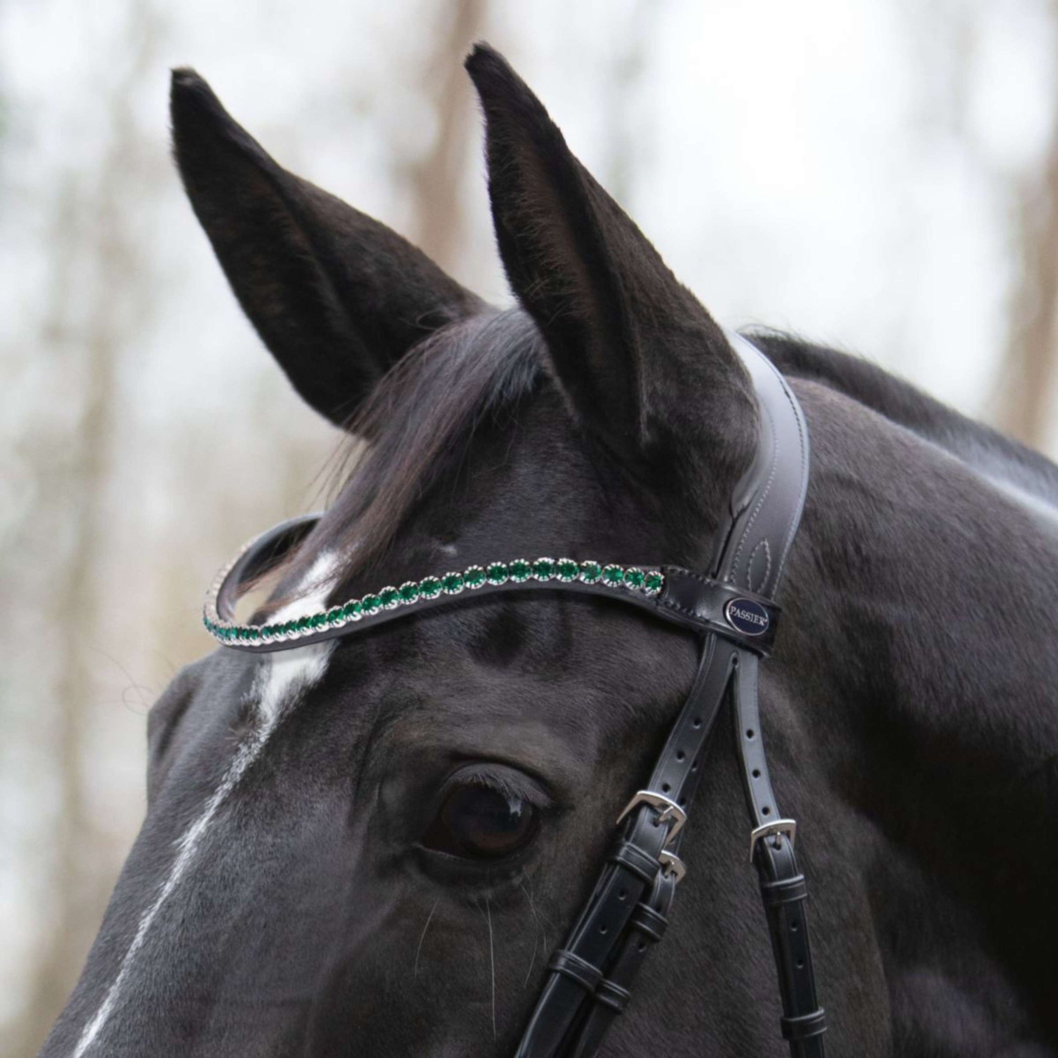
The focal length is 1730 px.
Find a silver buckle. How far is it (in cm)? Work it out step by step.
Pixel: (663, 805)
Opposite edges: (632, 799), (686, 821)
Apparent span = sqrt((686 - 632)^2 + (821 - 799)^2) = 58 px
True span ≈ 2.2 cm
Distance = focal length * true span / apparent span = 1730 * 2.2 / 58 = 65.6 cm
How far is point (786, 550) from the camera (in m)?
0.693
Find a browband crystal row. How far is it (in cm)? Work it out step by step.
Pixel: (431, 592)
Opposite edges: (205, 627), (662, 574)
Apparent span = sqrt((662 - 205)^2 + (627 - 574)^2) = 460 px
True span ≈ 17.6 cm
Distance = focal length * true span / apparent span = 1730 * 17.6 / 460 = 66.2 cm
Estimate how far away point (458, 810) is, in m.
0.629
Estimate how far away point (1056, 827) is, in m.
0.739
